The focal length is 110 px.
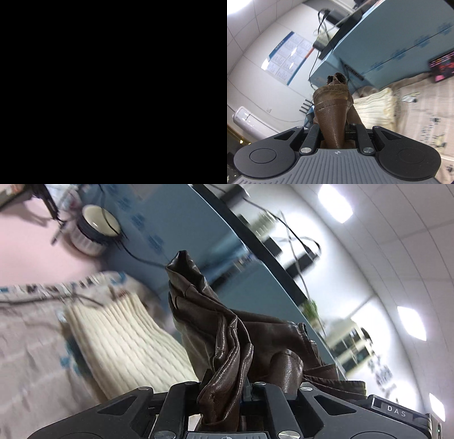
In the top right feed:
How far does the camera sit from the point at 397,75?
0.313 metres

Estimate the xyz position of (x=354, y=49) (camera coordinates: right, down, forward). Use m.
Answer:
(0.049, -0.139, 0.298)

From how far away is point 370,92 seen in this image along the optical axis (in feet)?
1.471

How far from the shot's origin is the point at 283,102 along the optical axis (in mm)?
1851

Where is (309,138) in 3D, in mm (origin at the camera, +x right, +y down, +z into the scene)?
(-21, 31, 71)

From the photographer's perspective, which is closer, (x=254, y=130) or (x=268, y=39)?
(x=254, y=130)

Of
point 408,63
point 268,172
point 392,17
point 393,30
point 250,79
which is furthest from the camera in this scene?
point 250,79

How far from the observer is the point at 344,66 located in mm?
435

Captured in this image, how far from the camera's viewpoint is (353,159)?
0.050 m

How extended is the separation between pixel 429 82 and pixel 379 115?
19.6cm

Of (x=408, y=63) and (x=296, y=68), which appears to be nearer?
(x=408, y=63)

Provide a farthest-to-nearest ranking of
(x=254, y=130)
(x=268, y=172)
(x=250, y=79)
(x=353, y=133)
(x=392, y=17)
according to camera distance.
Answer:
(x=250, y=79) → (x=254, y=130) → (x=392, y=17) → (x=353, y=133) → (x=268, y=172)

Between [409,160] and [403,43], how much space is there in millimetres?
278

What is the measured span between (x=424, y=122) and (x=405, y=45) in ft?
0.683

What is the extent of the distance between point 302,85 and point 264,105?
0.871m

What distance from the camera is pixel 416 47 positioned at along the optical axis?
0.202m

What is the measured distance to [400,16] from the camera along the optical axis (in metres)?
0.161

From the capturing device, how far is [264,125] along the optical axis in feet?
4.259

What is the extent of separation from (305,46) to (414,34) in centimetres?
236.3

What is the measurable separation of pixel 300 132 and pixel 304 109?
2006 mm

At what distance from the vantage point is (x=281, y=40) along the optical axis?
6.231 ft

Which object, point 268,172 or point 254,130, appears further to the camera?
point 254,130

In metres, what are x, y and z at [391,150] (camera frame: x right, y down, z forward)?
(0.033, 0.034, 0.053)
